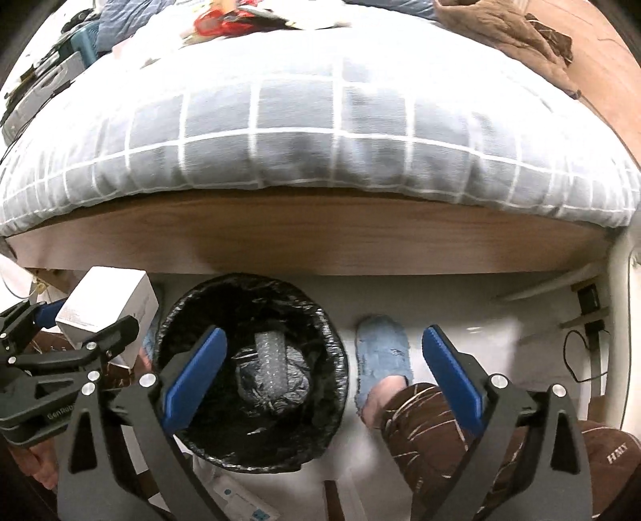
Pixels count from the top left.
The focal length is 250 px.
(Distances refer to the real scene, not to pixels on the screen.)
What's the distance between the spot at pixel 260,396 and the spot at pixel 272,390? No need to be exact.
32mm
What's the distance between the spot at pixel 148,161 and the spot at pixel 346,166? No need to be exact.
135mm
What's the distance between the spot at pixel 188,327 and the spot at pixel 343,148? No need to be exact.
342mm
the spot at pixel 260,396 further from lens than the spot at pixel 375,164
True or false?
true
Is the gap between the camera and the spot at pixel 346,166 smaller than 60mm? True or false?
false
